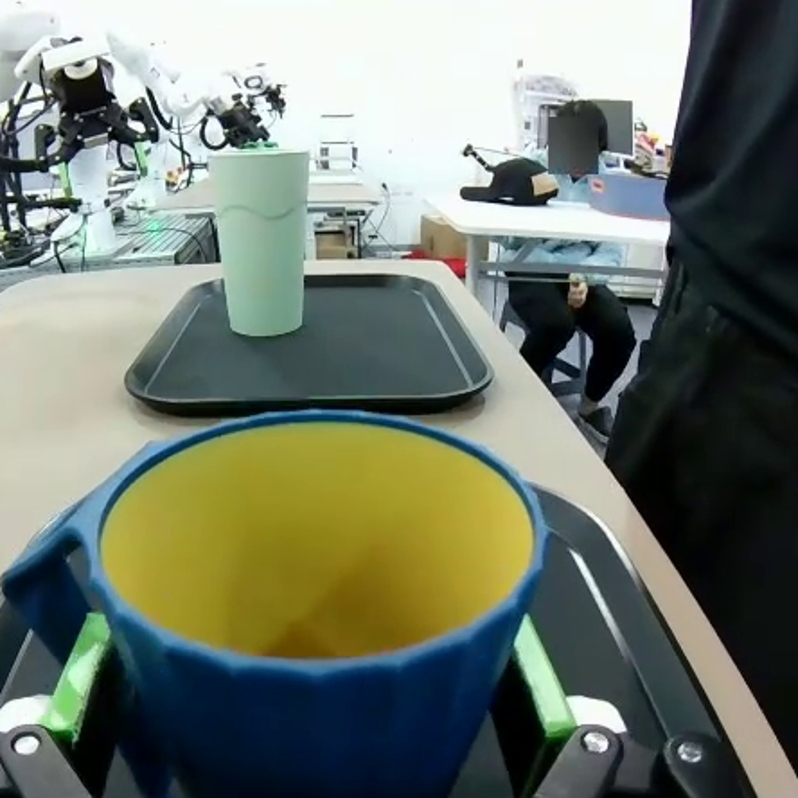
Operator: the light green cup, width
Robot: About 0.072 m.
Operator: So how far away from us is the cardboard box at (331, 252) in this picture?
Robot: 3.588 m from the camera.
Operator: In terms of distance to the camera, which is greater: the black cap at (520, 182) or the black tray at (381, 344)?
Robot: That would be the black cap.
